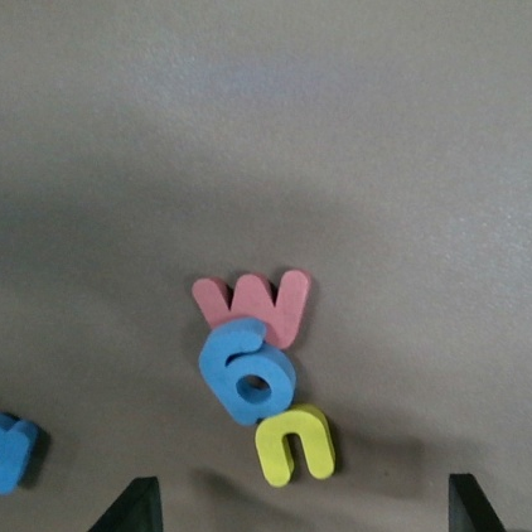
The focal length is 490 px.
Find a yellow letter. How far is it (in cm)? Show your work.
Position in the image: (303, 421)
Edge pixels: (257, 451), (330, 438)
Apparent span = sqrt((330 - 257)^2 + (451 - 438)^2) = 74 px
Actual span ≈ 2.4 cm
Depth = focal length * actual span / apparent span = 490 * 2.4 / 74 = 15.9 cm
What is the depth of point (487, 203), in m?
0.151
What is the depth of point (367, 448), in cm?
16.3
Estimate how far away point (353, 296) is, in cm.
15.7
